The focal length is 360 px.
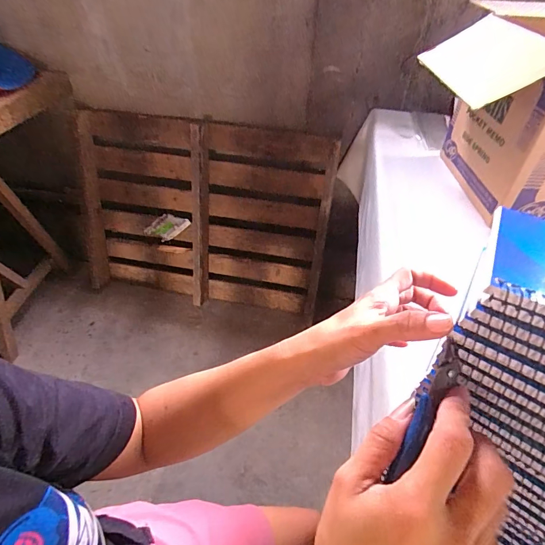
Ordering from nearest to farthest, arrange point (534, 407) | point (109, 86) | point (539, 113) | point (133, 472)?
point (534, 407) → point (133, 472) → point (539, 113) → point (109, 86)

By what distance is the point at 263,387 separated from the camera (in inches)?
11.96

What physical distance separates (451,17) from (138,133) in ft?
3.41

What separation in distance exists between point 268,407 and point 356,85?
109.5 cm

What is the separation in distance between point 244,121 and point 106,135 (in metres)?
0.52

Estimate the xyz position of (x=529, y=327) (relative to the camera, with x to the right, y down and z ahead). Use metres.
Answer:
(0.132, 0.028, 0.185)

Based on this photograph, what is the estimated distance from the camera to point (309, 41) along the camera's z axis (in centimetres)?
106.5

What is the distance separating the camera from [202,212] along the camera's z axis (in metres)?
1.41

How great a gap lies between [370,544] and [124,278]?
159.0cm

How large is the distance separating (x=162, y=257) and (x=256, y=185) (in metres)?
0.52

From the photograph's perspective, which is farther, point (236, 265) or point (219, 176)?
point (236, 265)

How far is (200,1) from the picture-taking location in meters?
1.10

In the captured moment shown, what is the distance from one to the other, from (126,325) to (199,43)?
1067 millimetres

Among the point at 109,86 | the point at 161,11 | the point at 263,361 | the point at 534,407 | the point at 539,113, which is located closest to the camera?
the point at 534,407

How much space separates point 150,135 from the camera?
1306mm

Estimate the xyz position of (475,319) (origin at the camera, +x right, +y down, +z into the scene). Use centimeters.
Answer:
(11.1, 2.6, 19.8)

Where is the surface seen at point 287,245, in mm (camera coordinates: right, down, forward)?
(60, -105, 1422)

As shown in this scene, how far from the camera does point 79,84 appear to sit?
1.26 metres

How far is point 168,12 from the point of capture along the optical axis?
1123 millimetres

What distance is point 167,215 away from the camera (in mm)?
1449

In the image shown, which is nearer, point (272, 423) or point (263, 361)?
point (263, 361)

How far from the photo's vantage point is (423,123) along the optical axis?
41.98 inches
